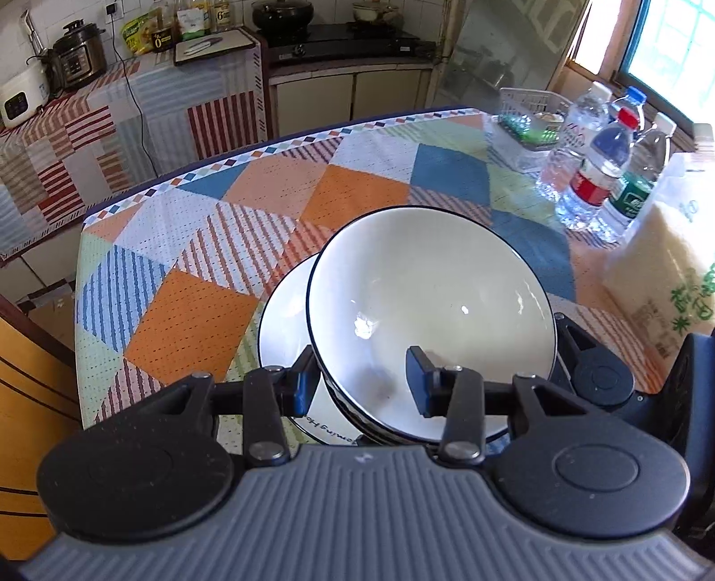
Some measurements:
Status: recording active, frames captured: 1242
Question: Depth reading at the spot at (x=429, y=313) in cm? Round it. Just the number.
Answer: 16

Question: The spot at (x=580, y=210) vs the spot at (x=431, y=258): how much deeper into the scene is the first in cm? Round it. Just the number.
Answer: 23

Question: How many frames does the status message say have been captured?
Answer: The status message says 1242 frames have been captured.

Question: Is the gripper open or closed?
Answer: The gripper is open, with a gap between its fingers.

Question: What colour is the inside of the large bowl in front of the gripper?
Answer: The inside of the bowl is white.

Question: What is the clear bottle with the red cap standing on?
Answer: The table with the patchwork cloth

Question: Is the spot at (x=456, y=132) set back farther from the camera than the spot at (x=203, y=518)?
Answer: yes

